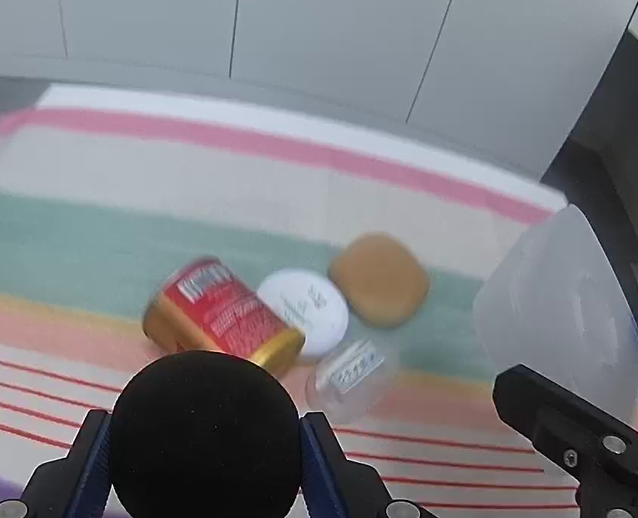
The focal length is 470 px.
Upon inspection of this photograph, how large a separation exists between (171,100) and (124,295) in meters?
0.215

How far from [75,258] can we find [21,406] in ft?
0.338

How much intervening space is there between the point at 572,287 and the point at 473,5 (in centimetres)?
101.1

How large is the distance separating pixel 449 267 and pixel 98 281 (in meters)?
0.246

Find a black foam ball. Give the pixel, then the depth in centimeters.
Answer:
(203,451), 10.2 centimeters

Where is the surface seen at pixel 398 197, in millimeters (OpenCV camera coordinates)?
(66, -50, 374)

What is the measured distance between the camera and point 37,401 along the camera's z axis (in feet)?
0.656

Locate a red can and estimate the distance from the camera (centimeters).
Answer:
(225, 317), 20.4 centimeters

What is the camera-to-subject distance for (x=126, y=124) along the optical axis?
13.94 inches

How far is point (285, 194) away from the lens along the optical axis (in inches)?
13.47

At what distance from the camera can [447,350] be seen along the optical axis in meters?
0.294

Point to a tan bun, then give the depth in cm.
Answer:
(378, 279), 29.3 cm

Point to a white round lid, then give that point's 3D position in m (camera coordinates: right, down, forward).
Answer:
[302,304], at (-0.009, 0.026, 0.265)

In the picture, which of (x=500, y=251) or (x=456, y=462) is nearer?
(x=456, y=462)

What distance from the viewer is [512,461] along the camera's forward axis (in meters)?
0.256

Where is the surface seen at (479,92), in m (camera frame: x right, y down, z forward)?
(0.427, -0.422, 1.087)

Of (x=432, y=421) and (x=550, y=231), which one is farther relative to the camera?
(x=432, y=421)

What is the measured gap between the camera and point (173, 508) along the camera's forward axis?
96 mm

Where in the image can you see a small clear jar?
[350,374]

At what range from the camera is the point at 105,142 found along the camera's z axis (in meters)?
0.335

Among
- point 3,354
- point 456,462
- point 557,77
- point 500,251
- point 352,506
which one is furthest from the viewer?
point 557,77

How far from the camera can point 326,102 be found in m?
1.171
